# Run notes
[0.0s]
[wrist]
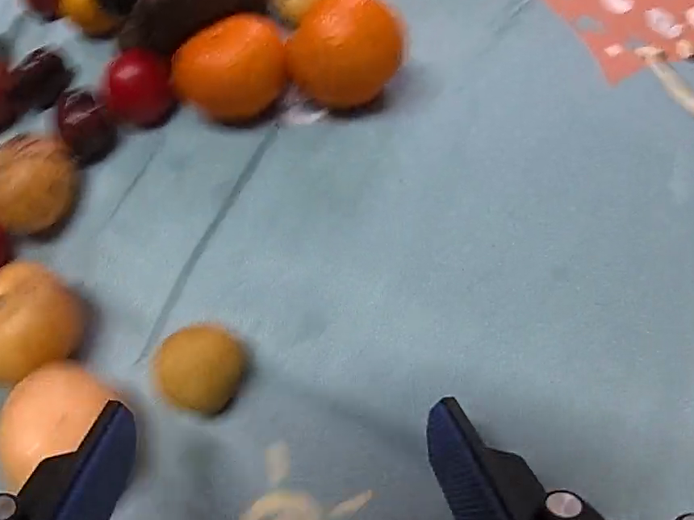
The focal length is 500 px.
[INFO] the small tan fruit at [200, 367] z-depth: 14 cm
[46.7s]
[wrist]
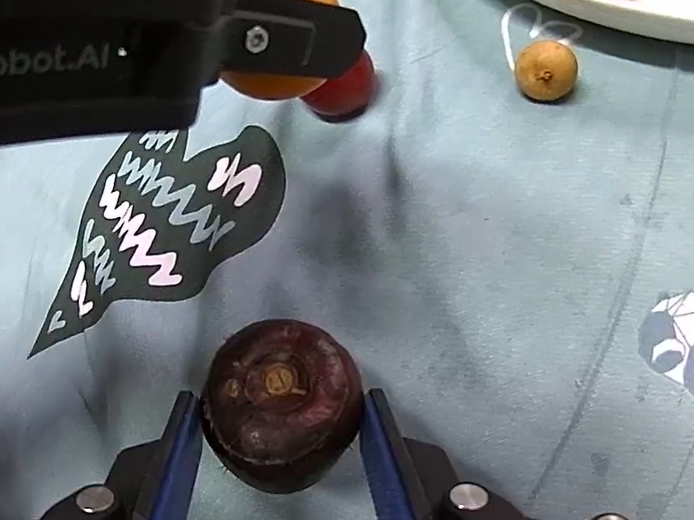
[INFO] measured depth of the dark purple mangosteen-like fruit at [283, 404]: 11 cm
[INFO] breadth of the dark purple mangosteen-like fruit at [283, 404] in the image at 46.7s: 4 cm
